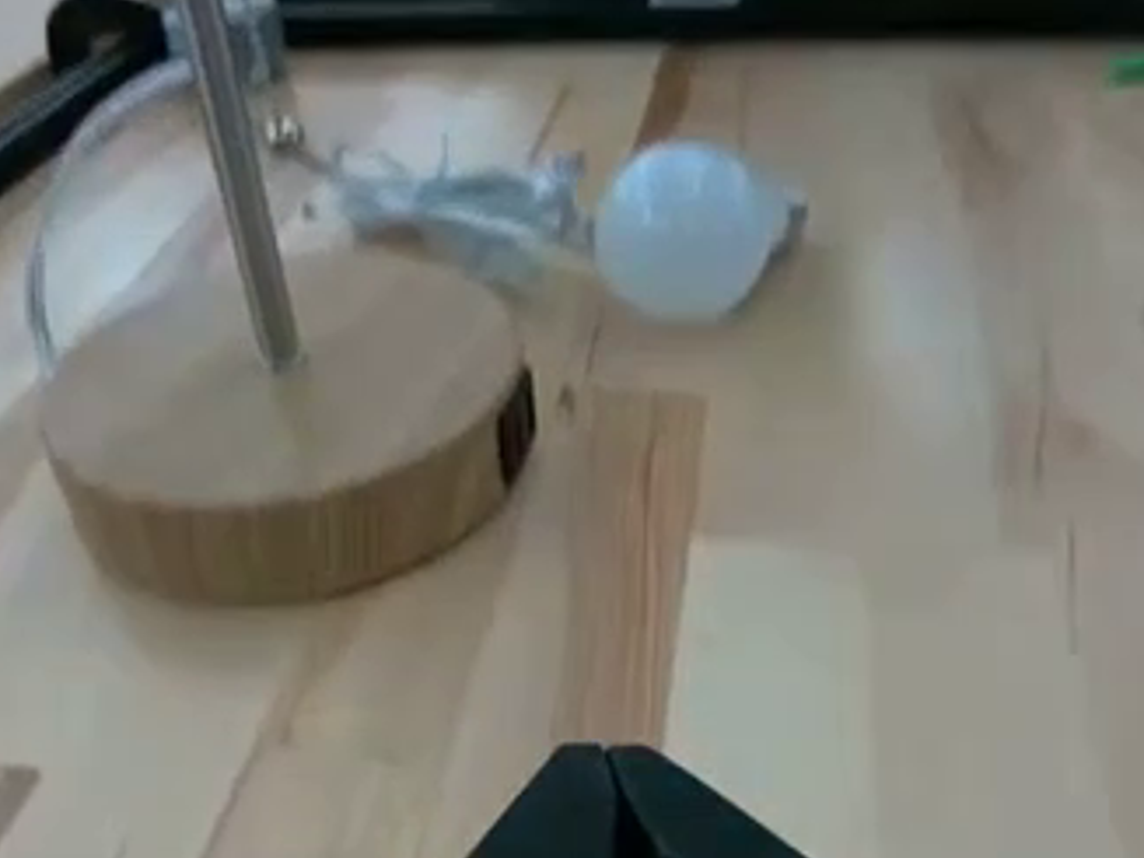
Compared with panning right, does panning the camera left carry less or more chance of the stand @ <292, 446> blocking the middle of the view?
More.

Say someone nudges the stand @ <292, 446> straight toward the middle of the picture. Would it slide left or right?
Right.

